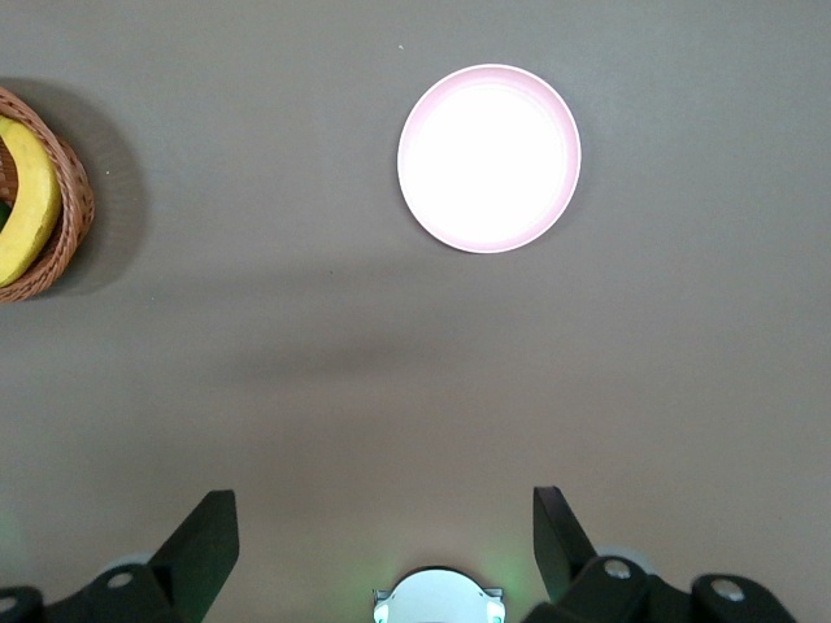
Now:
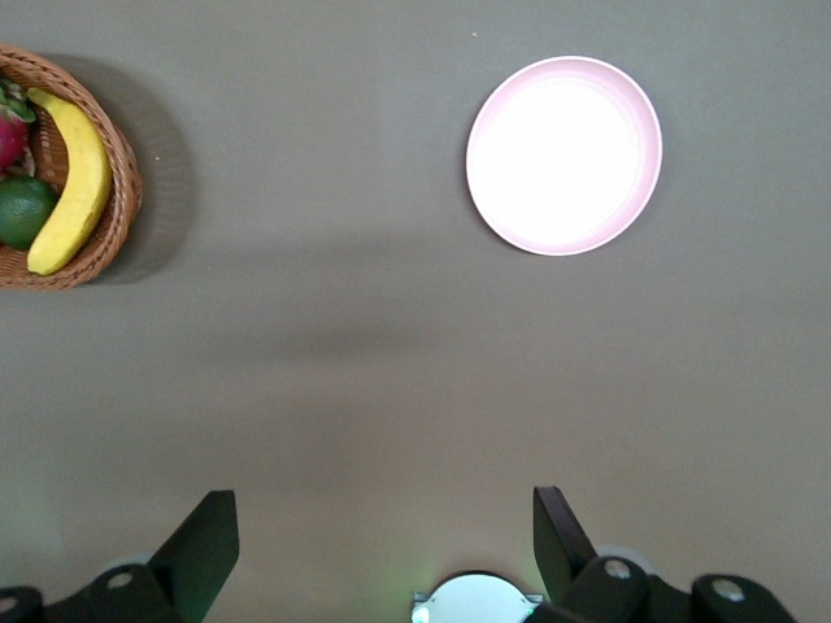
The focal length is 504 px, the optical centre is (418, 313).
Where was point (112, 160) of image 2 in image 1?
[58, 175]
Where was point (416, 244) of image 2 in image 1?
[357, 247]
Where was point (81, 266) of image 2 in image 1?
[34, 278]
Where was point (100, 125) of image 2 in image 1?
[46, 141]
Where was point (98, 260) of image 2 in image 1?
[50, 270]
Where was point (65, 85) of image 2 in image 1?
[10, 105]
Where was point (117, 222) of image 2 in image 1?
[66, 234]
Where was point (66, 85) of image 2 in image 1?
[11, 104]
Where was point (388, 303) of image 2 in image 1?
[334, 304]
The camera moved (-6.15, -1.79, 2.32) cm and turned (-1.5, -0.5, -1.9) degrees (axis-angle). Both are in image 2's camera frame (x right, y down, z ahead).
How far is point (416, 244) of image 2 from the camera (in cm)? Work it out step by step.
Same point in image 1: (357, 247)
Lens distortion: small
With the camera's turn undone = (357, 247) rotated by (1.5, 0.5, 1.9) degrees = (364, 232)
Disparity in x = 364 - 416 = -52 px
Pixels from centre = 364 - 418 = -54 px
Depth = (focal length * move right - pixels from centre * move ahead) / disparity = (504 * (-6.15) - (-54) * 2.32) / (-52) = (-3099.6 - (-125.28)) / (-52) = -2974.32 / (-52) = 57.2 cm
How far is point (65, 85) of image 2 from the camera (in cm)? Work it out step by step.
Same point in image 1: (10, 105)
Lens distortion: small
With the camera's turn undone = (10, 105) rotated by (1.5, 0.5, 1.9) degrees = (20, 77)
Disparity in x = 20 - 65 = -45 px
Pixels from centre = 20 - 418 = -398 px
Depth = (focal length * move right - pixels from centre * move ahead) / disparity = (504 * (-6.15) - (-398) * 2.32) / (-45) = (-3099.6 - (-923.36)) / (-45) = -2176.24 / (-45) = 48.4 cm
